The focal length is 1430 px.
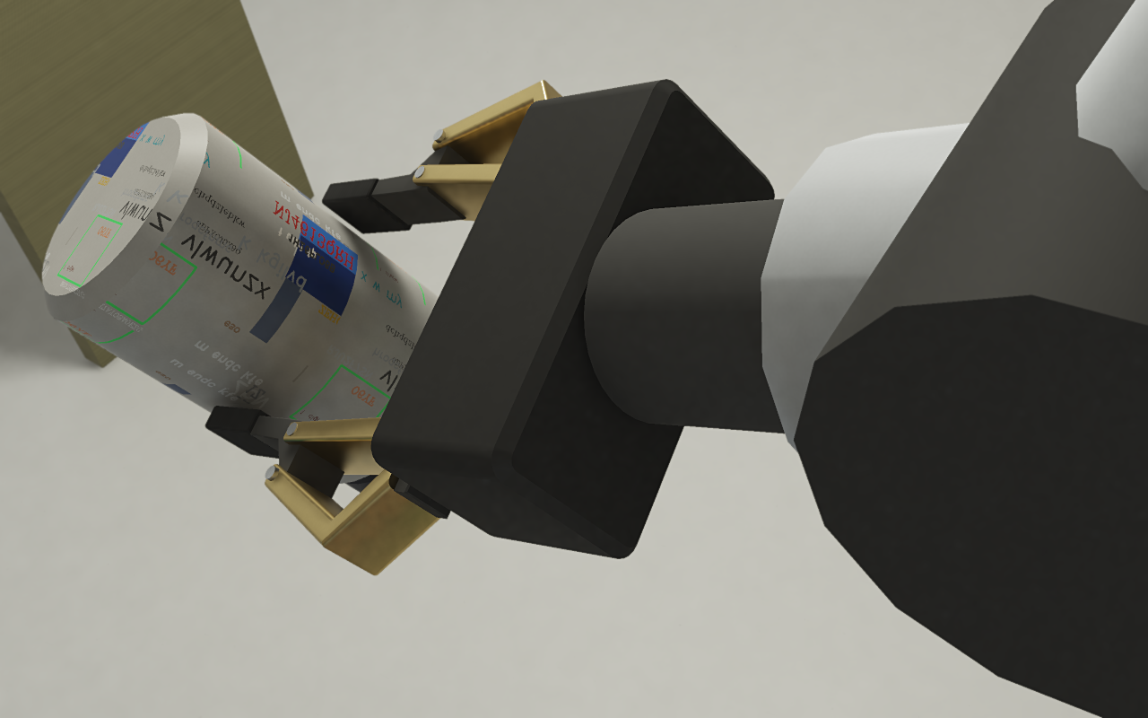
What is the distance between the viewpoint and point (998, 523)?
0.251 metres

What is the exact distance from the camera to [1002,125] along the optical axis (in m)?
0.259

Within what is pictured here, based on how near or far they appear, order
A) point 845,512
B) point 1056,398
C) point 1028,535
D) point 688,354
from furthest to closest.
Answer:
point 688,354, point 845,512, point 1028,535, point 1056,398

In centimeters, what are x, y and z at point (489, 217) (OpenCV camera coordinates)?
(-2.4, -3.9, 39.9)

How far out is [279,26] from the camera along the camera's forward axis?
3.176m

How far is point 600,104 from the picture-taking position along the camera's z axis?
39.1cm

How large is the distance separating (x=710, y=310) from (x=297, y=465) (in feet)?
0.559

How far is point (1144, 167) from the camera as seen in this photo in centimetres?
22.2

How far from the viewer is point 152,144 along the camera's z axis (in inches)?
18.74

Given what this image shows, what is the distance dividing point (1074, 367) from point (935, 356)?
0.074ft

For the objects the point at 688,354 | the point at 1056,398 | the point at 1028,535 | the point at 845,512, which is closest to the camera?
the point at 1056,398

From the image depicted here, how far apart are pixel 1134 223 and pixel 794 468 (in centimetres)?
185.2

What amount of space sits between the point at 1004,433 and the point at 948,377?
0.013m

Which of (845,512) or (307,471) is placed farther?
(307,471)

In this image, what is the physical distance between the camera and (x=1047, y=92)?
0.257 m

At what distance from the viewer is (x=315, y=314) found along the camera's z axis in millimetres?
480

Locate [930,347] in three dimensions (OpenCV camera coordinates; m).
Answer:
(0.057, -0.002, 0.230)

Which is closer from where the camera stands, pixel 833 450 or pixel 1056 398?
pixel 1056 398

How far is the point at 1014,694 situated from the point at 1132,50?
1.643m

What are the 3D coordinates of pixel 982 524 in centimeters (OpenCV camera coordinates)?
(7.2, 2.9, 25.4)

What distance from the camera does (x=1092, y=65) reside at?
9.74 inches

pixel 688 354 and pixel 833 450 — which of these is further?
pixel 688 354

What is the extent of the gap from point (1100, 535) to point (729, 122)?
96.94 inches
